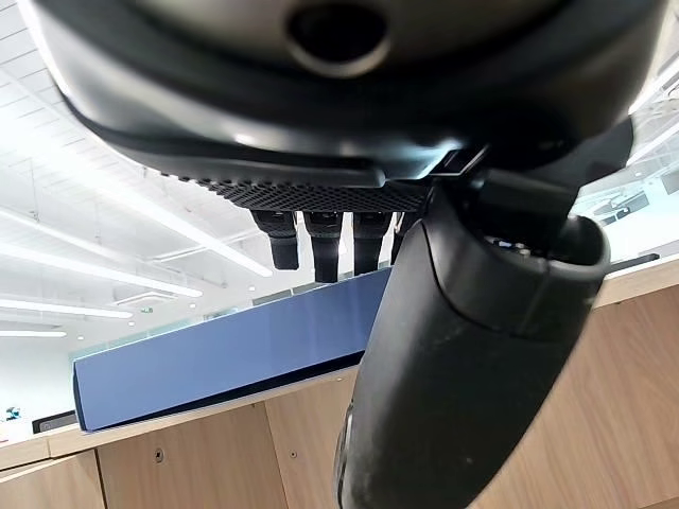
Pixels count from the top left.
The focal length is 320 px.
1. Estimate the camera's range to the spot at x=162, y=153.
2.4 inches
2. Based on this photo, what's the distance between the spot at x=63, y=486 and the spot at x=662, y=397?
23.9 inches
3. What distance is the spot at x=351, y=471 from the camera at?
3.4 inches
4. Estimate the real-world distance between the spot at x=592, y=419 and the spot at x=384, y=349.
18.7 inches
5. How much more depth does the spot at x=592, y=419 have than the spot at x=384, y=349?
13.1 inches
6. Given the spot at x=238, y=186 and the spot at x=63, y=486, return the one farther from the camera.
The spot at x=63, y=486
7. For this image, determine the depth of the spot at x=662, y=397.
15.6 inches
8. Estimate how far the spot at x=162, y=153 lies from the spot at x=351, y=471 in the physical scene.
3.5 inches
